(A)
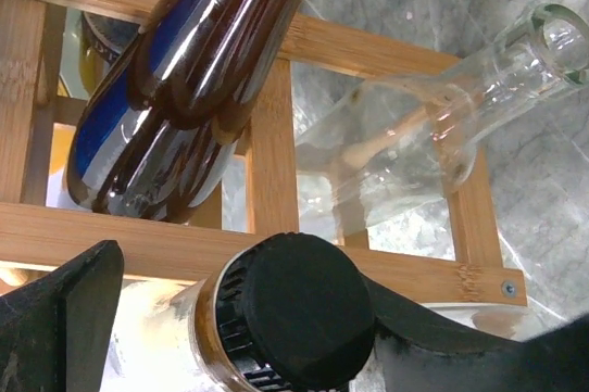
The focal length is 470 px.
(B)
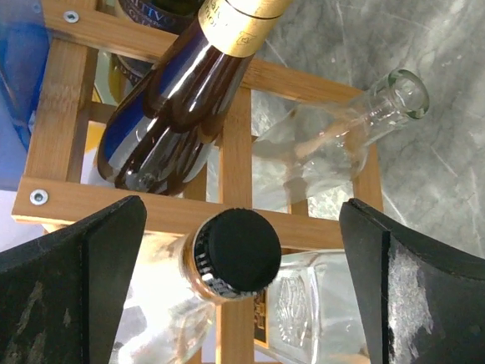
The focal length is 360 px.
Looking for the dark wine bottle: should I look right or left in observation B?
left
